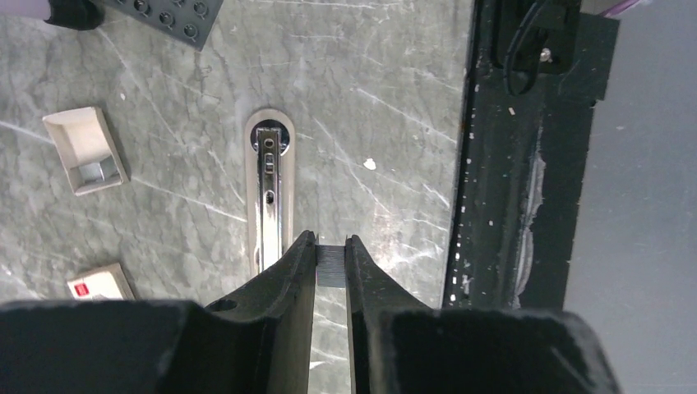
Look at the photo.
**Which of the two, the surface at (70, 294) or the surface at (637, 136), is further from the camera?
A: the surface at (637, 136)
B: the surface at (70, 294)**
A: the surface at (637, 136)

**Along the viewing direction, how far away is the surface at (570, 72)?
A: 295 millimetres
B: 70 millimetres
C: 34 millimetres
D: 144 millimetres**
A: 295 millimetres

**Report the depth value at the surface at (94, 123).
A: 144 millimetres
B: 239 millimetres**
B: 239 millimetres

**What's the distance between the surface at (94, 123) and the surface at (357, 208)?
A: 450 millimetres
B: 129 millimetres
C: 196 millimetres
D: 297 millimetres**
C: 196 millimetres

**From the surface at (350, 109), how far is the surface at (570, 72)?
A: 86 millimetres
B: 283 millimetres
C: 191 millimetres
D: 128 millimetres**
C: 191 millimetres

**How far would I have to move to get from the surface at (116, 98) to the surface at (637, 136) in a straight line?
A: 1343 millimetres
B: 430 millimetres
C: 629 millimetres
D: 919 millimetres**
B: 430 millimetres

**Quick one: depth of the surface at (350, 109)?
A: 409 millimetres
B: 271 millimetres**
B: 271 millimetres

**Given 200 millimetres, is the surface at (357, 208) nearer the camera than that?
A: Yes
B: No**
B: No

